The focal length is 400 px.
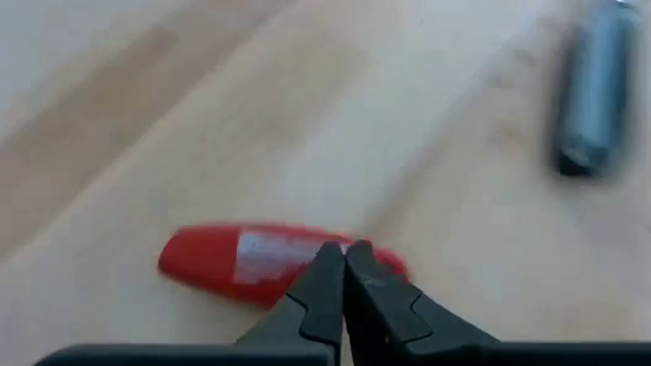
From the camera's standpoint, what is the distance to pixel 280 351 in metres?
0.035

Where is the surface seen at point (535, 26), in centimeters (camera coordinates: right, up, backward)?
(9.9, 7.4, -19.3)

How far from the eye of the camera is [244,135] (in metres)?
0.143

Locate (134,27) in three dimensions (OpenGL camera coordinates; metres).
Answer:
(-0.073, 0.059, -0.149)

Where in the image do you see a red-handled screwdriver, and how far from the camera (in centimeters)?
(238, 258), 11.0 centimeters

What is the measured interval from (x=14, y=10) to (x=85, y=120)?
0.172 ft

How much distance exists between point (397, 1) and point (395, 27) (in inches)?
0.58

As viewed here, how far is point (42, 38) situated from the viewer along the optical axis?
0.139m

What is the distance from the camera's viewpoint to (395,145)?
6.12 inches

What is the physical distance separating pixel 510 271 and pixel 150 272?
126 millimetres

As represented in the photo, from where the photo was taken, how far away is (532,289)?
14.7 cm

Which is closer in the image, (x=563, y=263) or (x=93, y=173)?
(x=93, y=173)

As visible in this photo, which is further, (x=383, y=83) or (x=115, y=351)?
(x=383, y=83)

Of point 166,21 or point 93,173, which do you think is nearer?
point 93,173

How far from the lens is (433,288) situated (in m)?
0.140

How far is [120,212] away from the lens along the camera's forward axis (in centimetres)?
12.5

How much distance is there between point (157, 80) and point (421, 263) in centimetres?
11.6

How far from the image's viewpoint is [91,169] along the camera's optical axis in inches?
5.03
